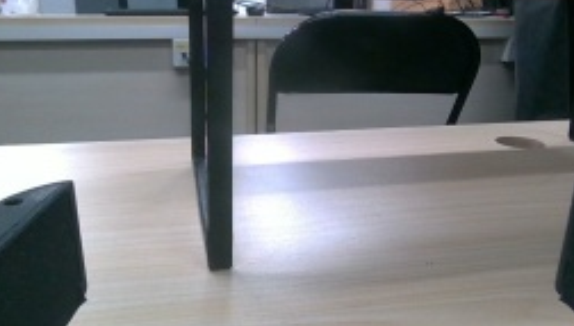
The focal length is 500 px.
the spot at column 140, row 235 camera range:
0.316 meters
lens-to-spot at column 306, row 144 distance:
0.539 meters
depth reading for the spot at column 331, row 167:
0.458 meters
the spot at column 365, row 240 range from camera:
0.312 meters
range to the spot at column 347, row 215:
0.351 meters
the spot at column 402, row 185 vs the black chair located at column 374, row 64 farther:
the black chair located at column 374, row 64
